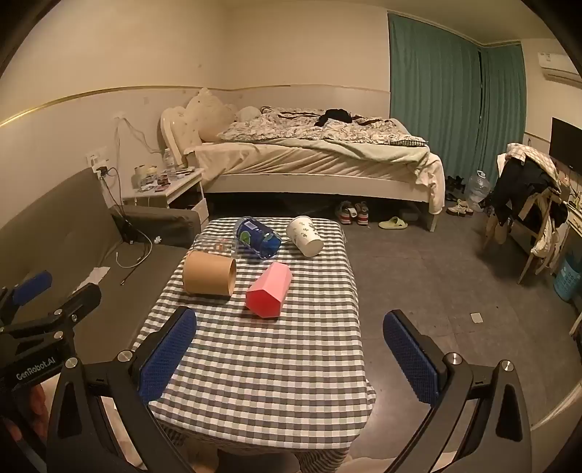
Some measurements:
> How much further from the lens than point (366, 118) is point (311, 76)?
31 cm.
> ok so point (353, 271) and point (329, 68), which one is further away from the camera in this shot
Point (329, 68).
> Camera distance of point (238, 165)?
150 cm.
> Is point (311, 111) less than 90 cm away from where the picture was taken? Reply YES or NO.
NO.
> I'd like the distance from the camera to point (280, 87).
236 cm.
